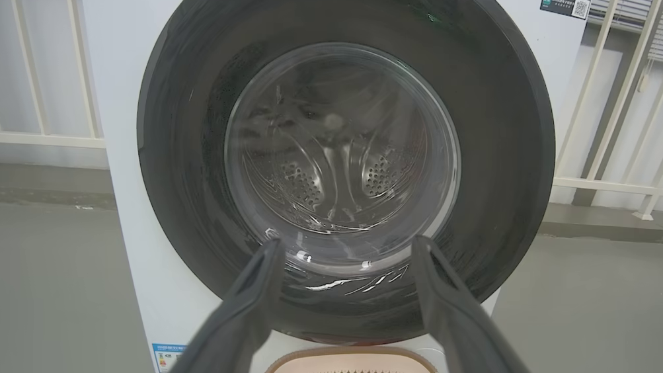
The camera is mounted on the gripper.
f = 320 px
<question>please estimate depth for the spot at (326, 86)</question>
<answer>438 mm.</answer>
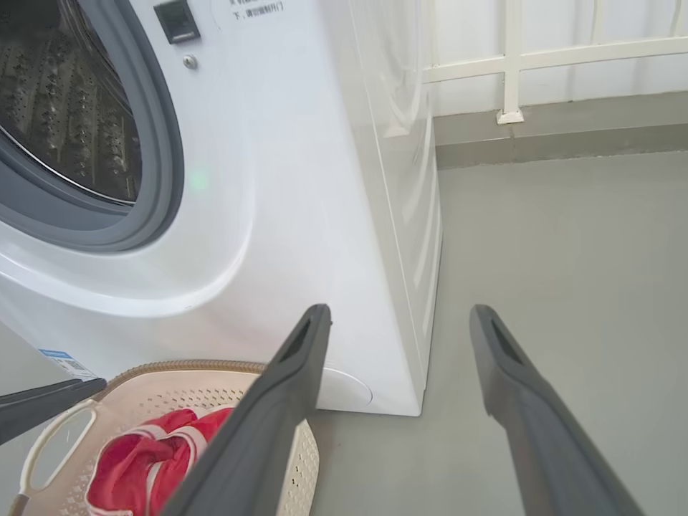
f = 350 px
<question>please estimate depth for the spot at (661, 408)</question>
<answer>379 mm.</answer>
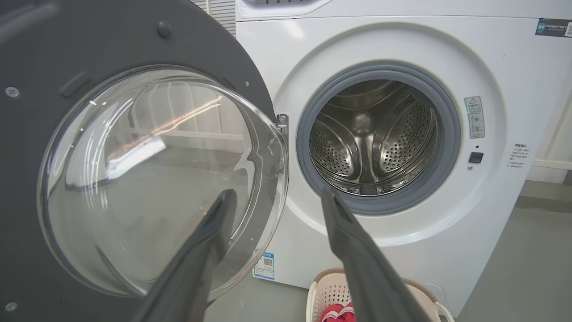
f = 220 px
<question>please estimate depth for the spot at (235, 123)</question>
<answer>320 mm.</answer>
